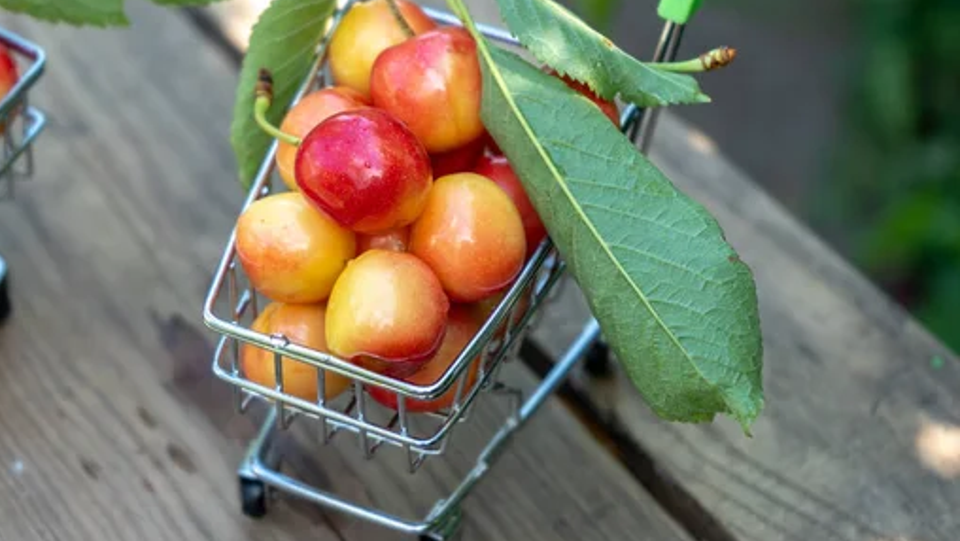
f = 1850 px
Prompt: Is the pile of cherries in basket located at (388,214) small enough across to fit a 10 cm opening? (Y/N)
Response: Y

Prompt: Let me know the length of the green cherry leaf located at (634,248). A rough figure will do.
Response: 7 cm

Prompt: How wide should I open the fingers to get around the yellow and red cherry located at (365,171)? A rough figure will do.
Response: 2 cm

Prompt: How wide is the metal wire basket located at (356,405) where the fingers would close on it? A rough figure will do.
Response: 6 cm

